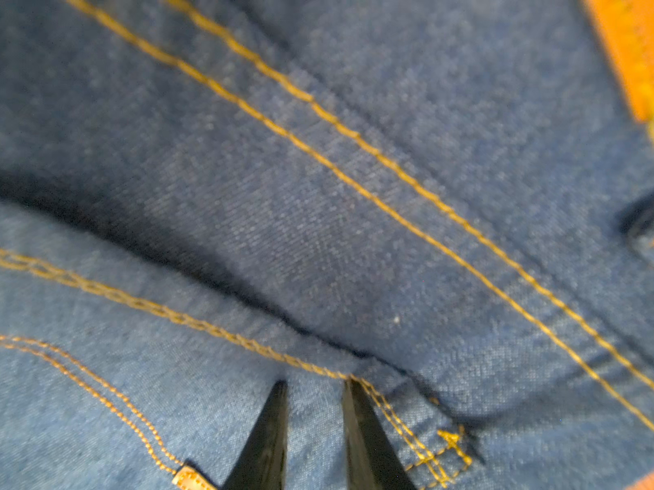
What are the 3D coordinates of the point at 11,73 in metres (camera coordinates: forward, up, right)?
(0.058, 0.036, -0.070)

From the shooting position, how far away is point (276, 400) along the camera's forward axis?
0.081 meters

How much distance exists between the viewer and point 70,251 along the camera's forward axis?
0.074 m

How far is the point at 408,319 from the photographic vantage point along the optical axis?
0.084 meters

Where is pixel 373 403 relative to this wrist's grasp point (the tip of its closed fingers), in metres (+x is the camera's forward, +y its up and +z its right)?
(0.001, -0.003, 0.019)

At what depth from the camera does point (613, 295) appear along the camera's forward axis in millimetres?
78

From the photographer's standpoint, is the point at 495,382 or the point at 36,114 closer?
the point at 36,114

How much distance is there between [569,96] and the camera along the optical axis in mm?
61

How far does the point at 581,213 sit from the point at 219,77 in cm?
9.4

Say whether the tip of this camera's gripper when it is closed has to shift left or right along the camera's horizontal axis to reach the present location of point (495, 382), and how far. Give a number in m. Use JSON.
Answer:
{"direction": "right", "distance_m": 0.057}

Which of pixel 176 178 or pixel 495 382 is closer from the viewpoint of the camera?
pixel 176 178

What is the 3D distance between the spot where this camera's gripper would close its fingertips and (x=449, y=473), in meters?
0.058

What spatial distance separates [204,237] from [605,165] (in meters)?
0.101

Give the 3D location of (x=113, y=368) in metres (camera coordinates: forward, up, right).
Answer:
(0.090, -0.038, -0.070)

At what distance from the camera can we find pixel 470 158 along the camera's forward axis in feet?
0.222

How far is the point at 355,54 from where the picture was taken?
60mm

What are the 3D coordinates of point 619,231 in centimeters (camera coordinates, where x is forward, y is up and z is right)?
(7.1, 0.3, 7.4)

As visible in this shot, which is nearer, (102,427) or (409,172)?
(409,172)

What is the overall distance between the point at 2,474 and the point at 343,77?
17.8 cm

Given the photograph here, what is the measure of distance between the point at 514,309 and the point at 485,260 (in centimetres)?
1.8

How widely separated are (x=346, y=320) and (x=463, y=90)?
6.4cm

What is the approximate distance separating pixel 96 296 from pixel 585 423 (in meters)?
0.159

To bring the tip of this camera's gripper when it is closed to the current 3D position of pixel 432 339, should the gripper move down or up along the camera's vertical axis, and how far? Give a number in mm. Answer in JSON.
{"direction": "up", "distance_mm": 22}

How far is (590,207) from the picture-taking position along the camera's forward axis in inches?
2.74

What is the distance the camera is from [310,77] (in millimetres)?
61
